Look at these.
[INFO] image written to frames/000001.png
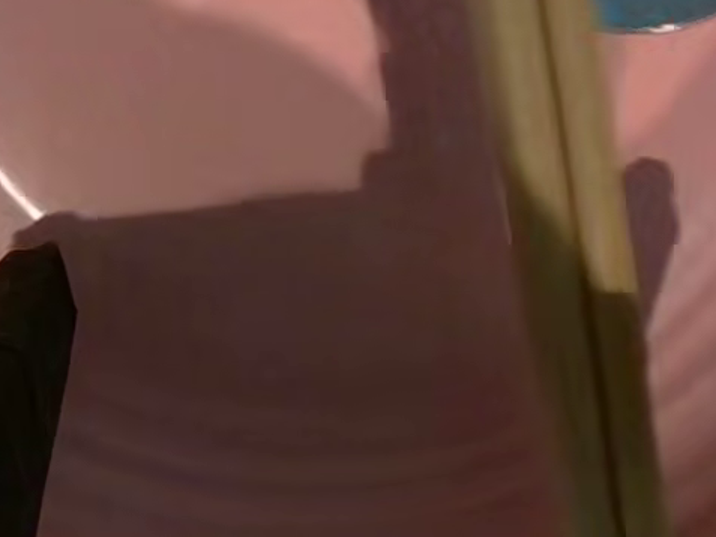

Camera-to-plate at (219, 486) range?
The distance between the lens and the plate at (219, 486) is 5.3 inches.
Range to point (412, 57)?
The distance between the lens and point (412, 57) is 5.5 inches.
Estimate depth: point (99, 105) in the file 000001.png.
From the look of it, point (99, 105) in the file 000001.png is 5.2 inches from the camera.
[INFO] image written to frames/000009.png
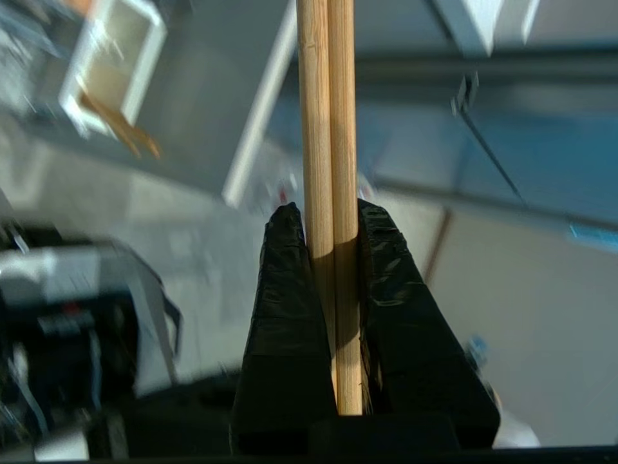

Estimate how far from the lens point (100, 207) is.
From the lens, point (100, 207) is about 41.4 inches away.
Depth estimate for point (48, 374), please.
Measured from the camera, point (48, 374) is 33.6 inches away.
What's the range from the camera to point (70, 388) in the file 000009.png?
Measured from the camera, point (70, 388) in the file 000009.png is 35.0 inches away.
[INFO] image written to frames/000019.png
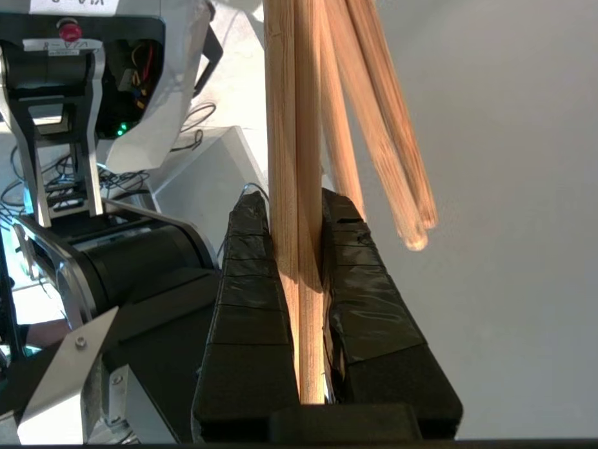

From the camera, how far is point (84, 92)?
In camera coordinates, point (84, 92) has a depth of 25.1 inches.
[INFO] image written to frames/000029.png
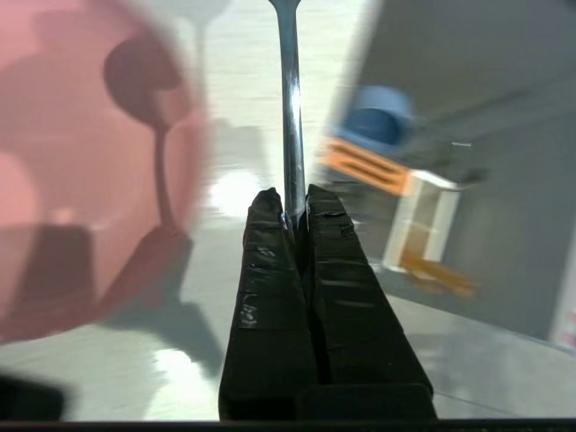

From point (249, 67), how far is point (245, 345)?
The estimated distance from point (245, 345) to point (249, 67) is 8.8 inches.
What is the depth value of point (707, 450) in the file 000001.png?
The z-distance from the camera to point (707, 450) in the file 000001.png is 5.3 inches.
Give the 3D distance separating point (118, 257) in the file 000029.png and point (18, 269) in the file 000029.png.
Measured in 3D, the distance from point (118, 257) in the file 000029.png to point (18, 269) in the file 000029.png is 2.1 inches.
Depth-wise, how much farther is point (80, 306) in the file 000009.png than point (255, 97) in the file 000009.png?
The offset in depth of point (80, 306) in the file 000009.png relative to point (255, 97) in the file 000009.png is 16.4 inches.
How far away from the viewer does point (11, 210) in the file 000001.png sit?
From the lens, point (11, 210) in the file 000001.png is about 5.2 inches away.
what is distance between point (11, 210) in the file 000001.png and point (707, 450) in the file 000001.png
Taking depth into account, point (11, 210) in the file 000001.png and point (707, 450) in the file 000001.png are 4.0 inches apart.
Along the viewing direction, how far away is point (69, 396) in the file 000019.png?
In camera coordinates, point (69, 396) in the file 000019.png has a depth of 13.3 inches.
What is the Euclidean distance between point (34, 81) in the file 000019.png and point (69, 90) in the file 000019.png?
Measured point to point, point (34, 81) in the file 000019.png and point (69, 90) in the file 000019.png are 2.1 inches apart.
